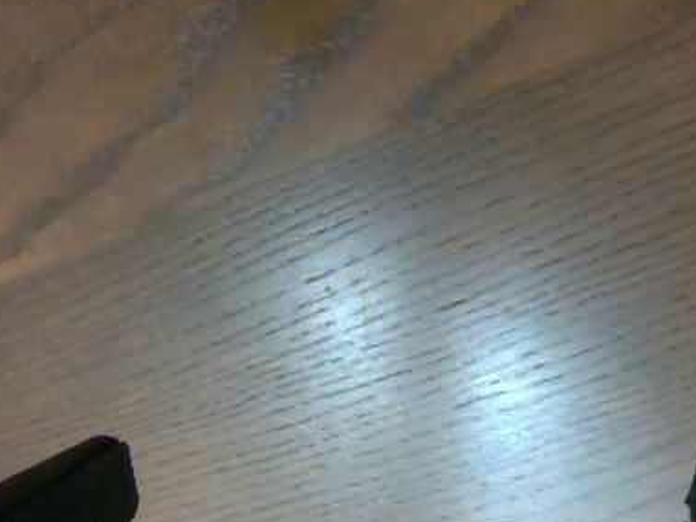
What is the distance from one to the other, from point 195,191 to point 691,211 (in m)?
0.129

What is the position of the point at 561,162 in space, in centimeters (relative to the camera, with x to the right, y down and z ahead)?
(5.3, -2.4, 14.2)

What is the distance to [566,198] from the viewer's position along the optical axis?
5.75 inches

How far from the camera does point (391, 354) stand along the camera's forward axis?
177 mm

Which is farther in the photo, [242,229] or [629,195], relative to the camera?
[242,229]

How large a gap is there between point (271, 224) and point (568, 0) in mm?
91

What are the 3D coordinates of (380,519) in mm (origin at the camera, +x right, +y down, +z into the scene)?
(12, 93, 210)

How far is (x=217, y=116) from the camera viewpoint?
154mm

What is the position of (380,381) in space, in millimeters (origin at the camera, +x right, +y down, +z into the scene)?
(10, 37, 182)

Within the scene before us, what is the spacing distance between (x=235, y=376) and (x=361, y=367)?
0.135 ft

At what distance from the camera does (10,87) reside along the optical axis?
0.161 m

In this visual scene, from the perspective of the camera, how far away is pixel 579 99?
0.135 m

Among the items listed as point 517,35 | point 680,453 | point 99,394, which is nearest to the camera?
point 517,35

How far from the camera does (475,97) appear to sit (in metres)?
0.140

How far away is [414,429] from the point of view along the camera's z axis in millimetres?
189

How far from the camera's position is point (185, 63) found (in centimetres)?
14.9

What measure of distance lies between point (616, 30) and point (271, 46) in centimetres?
7.9

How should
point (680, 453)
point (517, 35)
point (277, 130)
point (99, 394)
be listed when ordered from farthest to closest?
point (99, 394), point (680, 453), point (277, 130), point (517, 35)

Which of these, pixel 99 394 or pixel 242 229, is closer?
pixel 242 229

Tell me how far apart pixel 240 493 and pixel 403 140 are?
0.143 metres

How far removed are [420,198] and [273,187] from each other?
0.039 meters

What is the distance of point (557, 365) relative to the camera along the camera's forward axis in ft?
0.552

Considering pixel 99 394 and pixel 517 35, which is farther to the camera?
pixel 99 394
